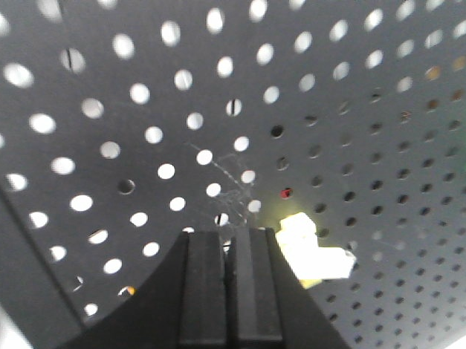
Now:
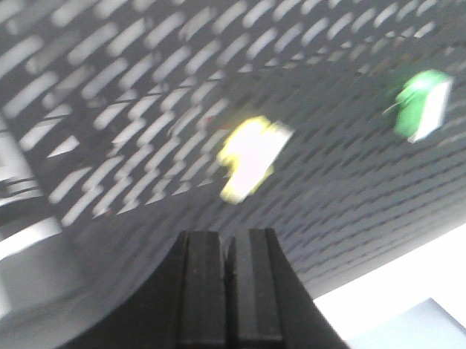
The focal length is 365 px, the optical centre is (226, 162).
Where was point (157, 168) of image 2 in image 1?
hidden
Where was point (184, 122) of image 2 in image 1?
hidden
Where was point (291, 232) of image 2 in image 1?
[344, 333]
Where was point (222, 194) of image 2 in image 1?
hidden
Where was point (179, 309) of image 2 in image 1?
on the gripper
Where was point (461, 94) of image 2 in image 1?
out of view
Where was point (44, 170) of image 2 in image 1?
[36, 327]
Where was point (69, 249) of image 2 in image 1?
out of view
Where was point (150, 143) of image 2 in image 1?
hidden
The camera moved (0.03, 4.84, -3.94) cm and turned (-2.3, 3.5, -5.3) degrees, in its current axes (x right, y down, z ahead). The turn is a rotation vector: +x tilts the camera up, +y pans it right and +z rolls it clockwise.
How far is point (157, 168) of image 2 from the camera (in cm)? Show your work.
In image 1: hidden, so can't triangulate
Depth by eye ≈ 20.7 cm
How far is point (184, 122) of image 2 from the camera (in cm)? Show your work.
In image 1: hidden, so can't triangulate
Depth by eye ≈ 20.1 cm
